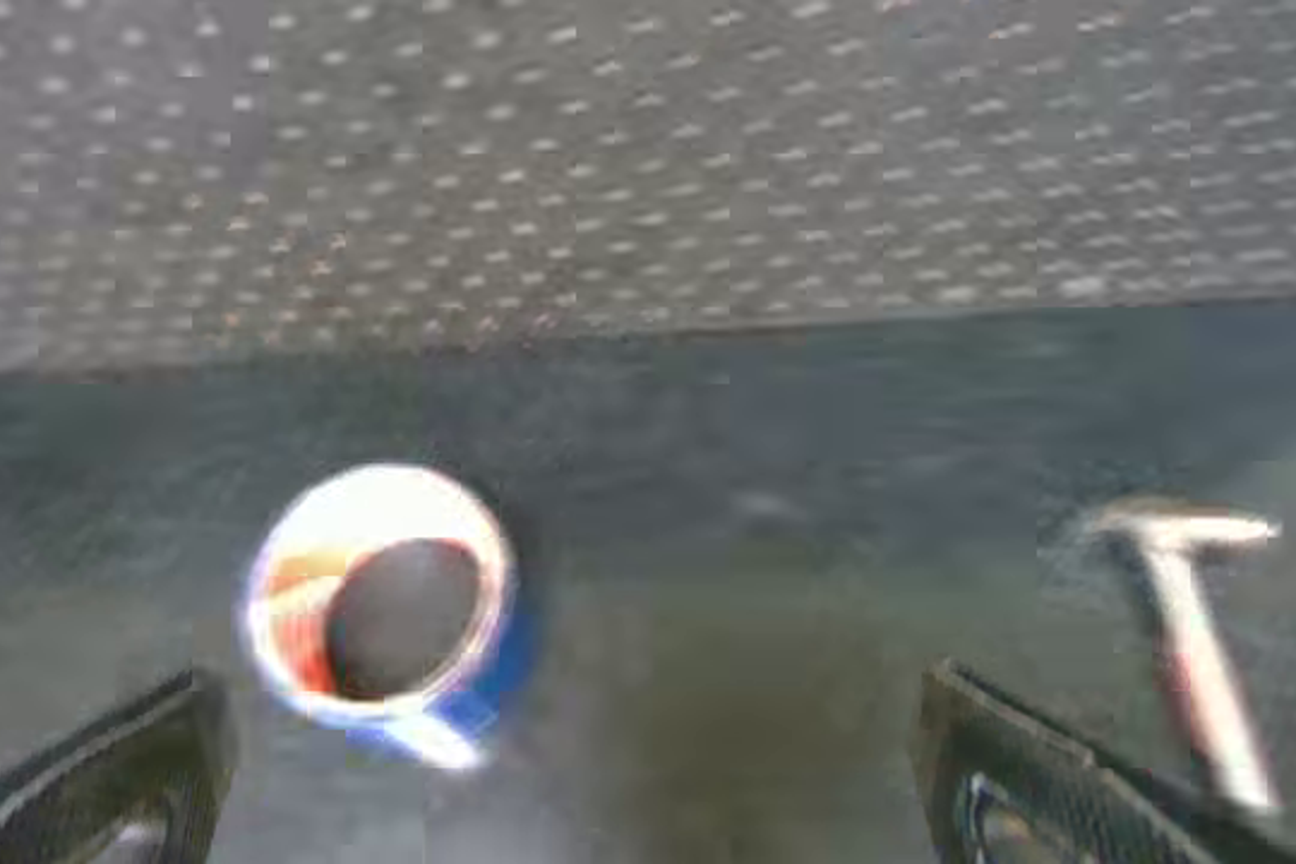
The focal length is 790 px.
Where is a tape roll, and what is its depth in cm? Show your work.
Position in the image: (387, 505)
Edges: (263, 546), (524, 662)
Apparent size = √((524 - 263)² + (662 - 546)²) = 286 px
Physical size ≈ 10.0 cm
Distance = focal length · physical size / apparent size = 790 · 10.0 / 286 = 27.6 cm
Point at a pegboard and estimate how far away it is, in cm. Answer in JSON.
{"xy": [147, 181], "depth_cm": 30.4}
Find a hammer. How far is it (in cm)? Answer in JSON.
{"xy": [1170, 529], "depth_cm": 27.3}
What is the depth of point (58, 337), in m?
0.38
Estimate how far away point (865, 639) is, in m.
0.28
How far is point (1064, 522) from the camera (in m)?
0.29
